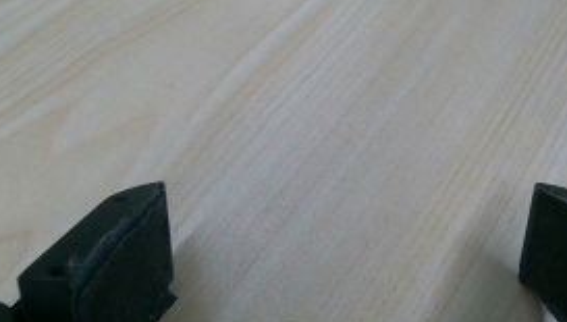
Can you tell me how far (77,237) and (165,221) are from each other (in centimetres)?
1.9

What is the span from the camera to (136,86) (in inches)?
5.27

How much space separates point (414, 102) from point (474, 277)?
51 mm

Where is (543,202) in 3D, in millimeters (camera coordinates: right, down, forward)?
(49, 8, 82)

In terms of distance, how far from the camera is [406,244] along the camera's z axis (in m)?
0.107

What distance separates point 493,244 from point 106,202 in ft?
0.283

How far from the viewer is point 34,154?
123 mm

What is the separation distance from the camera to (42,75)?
13.7cm

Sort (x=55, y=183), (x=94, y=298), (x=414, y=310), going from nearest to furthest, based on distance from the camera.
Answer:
(x=94, y=298) → (x=414, y=310) → (x=55, y=183)

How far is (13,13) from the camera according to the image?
0.151m

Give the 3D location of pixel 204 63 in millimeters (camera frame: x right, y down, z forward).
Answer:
(-23, -29, 137)

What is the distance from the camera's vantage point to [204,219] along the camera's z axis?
0.367 feet

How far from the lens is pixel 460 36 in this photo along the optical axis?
0.457 ft

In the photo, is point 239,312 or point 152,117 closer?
point 239,312

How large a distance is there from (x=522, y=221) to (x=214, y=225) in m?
0.076

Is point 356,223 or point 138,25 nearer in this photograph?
point 356,223

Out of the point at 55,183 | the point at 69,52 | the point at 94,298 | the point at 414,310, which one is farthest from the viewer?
the point at 69,52

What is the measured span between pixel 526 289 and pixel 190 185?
0.085m

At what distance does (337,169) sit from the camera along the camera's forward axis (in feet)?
0.386

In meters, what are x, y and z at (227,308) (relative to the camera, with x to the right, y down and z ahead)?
(-0.013, 0.033, 0.101)

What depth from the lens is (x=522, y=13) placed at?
14.3 cm

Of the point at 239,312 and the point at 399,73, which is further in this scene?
the point at 399,73
